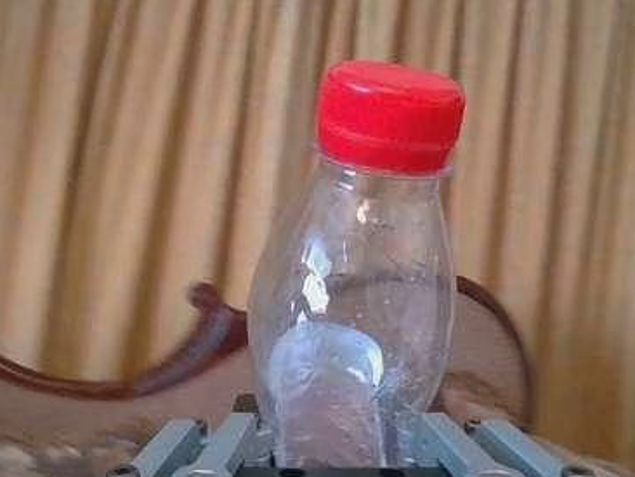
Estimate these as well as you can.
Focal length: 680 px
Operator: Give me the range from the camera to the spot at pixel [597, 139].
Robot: 225.9 cm.
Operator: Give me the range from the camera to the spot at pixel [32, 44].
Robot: 205.6 cm.
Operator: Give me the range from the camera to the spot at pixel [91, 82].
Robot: 206.0 cm.
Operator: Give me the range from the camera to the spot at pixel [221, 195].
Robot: 207.3 cm.
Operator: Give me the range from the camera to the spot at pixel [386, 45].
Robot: 217.9 cm.
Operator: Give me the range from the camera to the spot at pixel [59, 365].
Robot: 201.3 cm.
